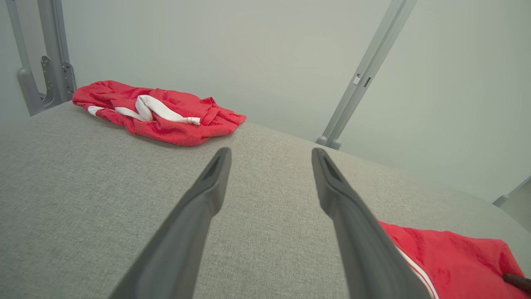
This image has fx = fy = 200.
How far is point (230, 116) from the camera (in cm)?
39.6
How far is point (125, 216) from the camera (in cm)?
18.8
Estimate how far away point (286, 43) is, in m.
0.61
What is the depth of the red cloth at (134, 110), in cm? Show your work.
True size ≈ 25.0 cm
Opposite edges: (72, 99), (235, 128)
Size in pixels = √((235 − 72)² + (128 − 99)²) = 166 px
Distance = focal length × true size / size in pixels = 200 × 25.0 / 166 = 30.1 cm
